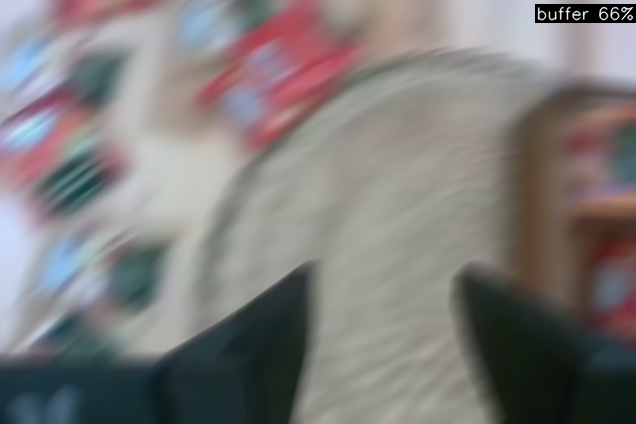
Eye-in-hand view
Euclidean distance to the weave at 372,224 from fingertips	16.3 cm.
